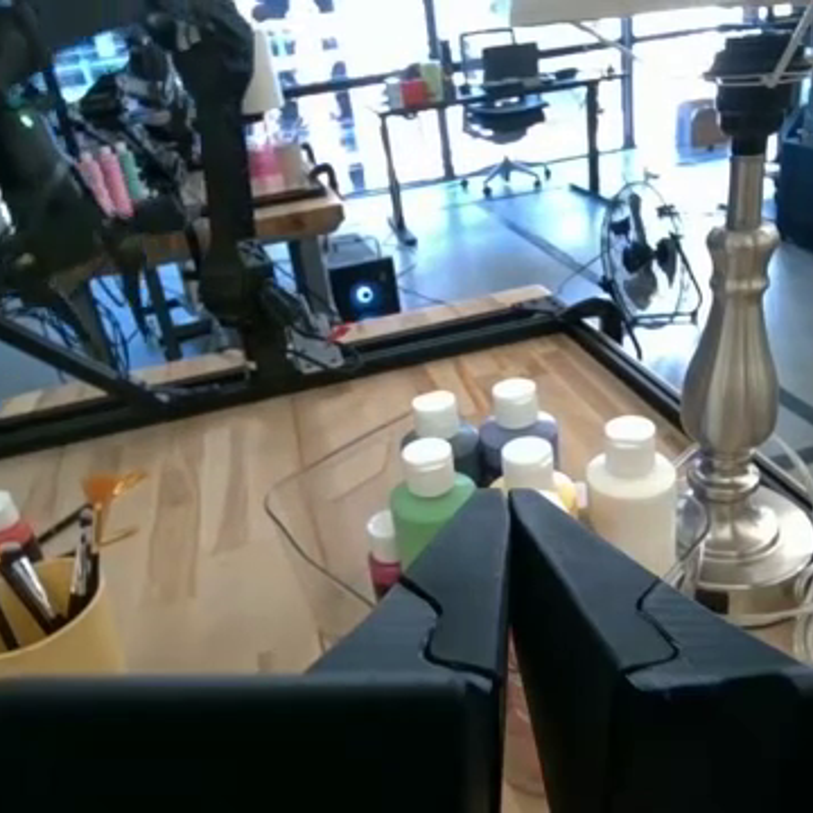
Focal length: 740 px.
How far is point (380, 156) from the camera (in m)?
4.282
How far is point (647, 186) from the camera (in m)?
2.665
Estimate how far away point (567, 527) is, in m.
0.091
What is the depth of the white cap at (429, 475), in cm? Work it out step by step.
Actual span ≈ 3.0 cm
Edge pixels: (429, 439), (429, 495)
Span in the image = 495 − 439 = 56 px
Depth = focal length × actual span ÷ span in the image = 740 × 3.0 ÷ 56 = 39.6 cm
